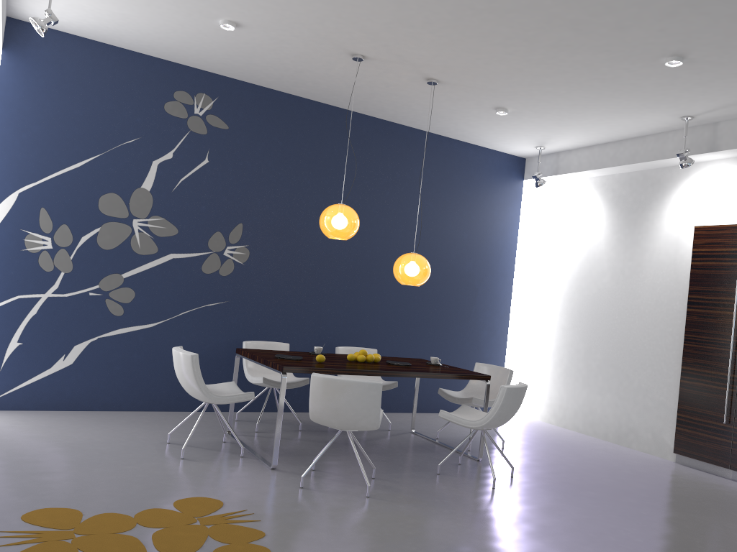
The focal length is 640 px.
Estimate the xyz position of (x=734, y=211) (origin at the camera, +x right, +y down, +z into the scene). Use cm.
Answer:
(371, -65, 646)

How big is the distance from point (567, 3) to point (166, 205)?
4.11 metres

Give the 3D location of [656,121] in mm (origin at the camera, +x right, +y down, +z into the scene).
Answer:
(2967, -1596, 6569)

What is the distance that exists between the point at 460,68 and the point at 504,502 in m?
3.68

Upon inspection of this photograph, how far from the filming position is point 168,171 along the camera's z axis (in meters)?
6.39

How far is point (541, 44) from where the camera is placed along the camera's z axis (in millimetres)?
5020

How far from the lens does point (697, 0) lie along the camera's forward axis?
4.10 meters

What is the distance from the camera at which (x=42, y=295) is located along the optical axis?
5.86 metres

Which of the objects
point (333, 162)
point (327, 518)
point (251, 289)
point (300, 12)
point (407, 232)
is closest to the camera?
point (327, 518)

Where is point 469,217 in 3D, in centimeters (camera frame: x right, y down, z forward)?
(131, -76, 829)

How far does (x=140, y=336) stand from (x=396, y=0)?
395 centimetres

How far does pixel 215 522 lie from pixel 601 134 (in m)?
5.88

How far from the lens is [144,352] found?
632cm

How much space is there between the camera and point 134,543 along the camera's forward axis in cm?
323

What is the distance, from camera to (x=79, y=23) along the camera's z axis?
564 centimetres

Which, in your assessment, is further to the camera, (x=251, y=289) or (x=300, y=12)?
(x=251, y=289)

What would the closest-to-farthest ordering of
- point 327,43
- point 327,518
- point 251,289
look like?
point 327,518 < point 327,43 < point 251,289

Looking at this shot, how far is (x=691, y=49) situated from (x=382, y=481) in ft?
13.2

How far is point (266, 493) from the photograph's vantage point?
424 cm

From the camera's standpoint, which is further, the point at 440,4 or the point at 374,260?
the point at 374,260

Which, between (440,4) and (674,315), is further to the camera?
(674,315)

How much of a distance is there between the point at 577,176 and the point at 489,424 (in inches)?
170

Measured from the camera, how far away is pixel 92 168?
604 centimetres
